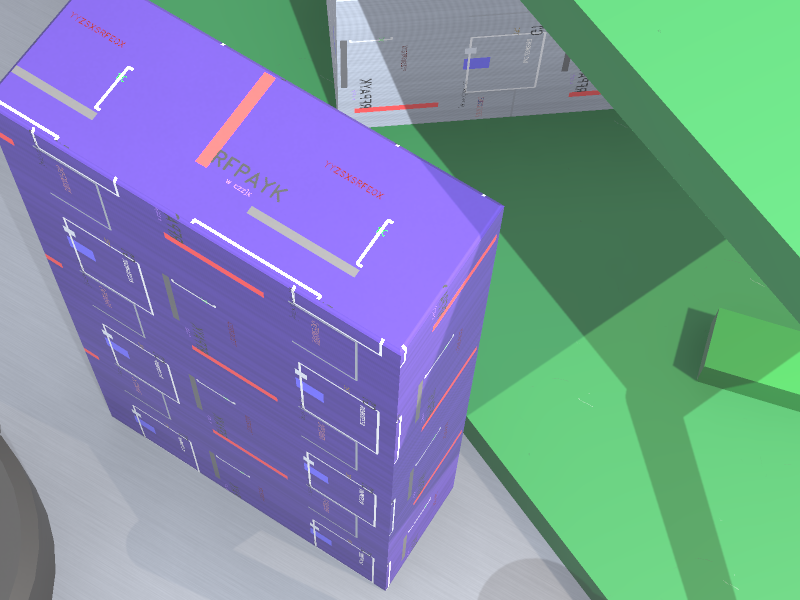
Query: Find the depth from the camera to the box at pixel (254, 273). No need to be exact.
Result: 13 inches
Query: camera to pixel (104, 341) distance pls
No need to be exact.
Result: 17 inches
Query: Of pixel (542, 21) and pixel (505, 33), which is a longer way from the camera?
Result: pixel (505, 33)
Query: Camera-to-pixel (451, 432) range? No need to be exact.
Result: 17 inches
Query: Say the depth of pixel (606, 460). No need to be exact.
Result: 19 inches
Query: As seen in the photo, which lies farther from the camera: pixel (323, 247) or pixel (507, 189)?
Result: pixel (507, 189)
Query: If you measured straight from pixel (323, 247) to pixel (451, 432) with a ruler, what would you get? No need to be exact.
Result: 5 inches
